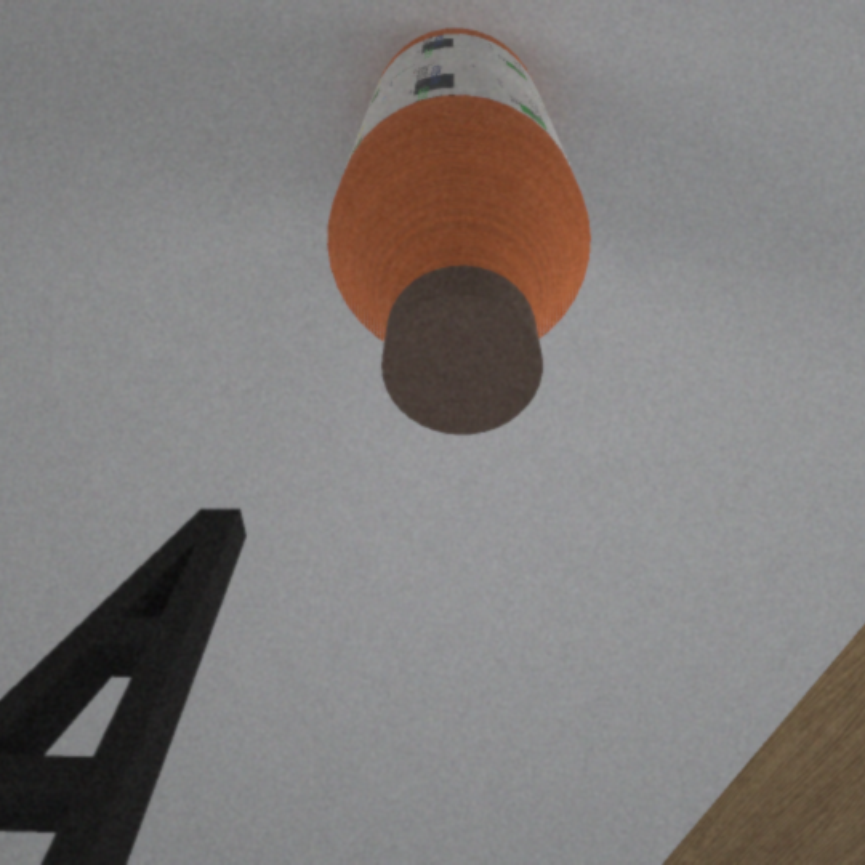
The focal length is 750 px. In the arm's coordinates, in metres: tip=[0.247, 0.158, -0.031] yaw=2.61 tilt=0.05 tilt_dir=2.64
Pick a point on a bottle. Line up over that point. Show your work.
Bottle: pixel (458, 213)
Spot straight below the gripper: (525, 329)
Offset right in the image: about -0.011 m
Offset up in the image: about 0.010 m
Image right, in the arm's axes = (cos(yaw), sin(yaw)) = (cos(2.61), sin(2.61)) = (-0.862, 0.507)
Image up, in the arm's axes = (-sin(yaw), cos(yaw)) = (-0.507, -0.862)
Move = offset right * image right + offset up * image up = -0.011 * (-0.862, 0.507) + 0.010 * (-0.507, -0.862) = (0.004, -0.014) m
Goal = tip + move = (0.247, 0.158) + (0.004, -0.014) = (0.251, 0.144) m
Length of the move = sqrt(0.004^2 + (-0.014)^2) = 0.015 m
Lined up to begin with (within 0.02 m)? 0.015 < 0.02, so yes
